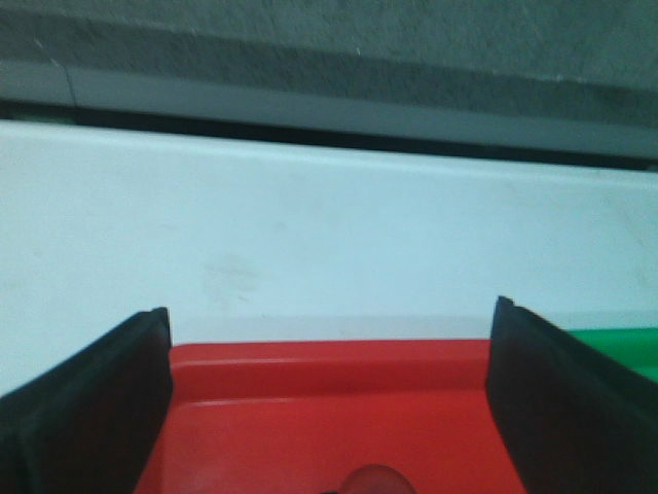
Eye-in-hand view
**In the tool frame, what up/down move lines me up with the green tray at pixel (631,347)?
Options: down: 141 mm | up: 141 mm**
down: 141 mm

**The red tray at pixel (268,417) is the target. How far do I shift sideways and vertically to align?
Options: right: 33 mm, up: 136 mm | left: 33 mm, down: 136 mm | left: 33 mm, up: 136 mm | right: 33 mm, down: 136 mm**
left: 33 mm, down: 136 mm

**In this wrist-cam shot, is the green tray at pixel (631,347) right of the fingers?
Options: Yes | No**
Yes

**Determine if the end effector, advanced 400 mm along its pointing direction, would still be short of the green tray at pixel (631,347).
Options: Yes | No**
No

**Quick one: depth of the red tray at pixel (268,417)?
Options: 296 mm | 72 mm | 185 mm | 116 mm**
296 mm

